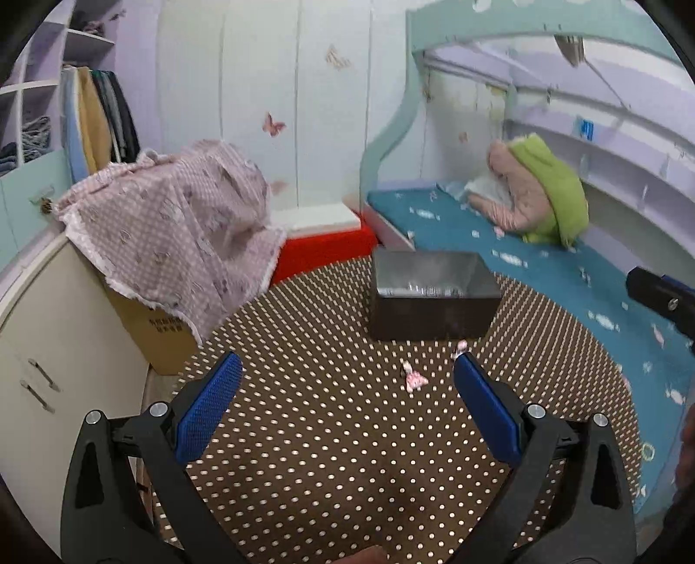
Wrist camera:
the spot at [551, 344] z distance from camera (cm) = 27.0
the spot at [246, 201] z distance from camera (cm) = 105.7
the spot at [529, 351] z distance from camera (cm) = 26.6
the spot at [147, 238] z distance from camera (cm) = 60.4
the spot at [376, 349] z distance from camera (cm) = 28.3
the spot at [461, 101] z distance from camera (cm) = 135.9
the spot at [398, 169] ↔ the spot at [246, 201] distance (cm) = 95.8
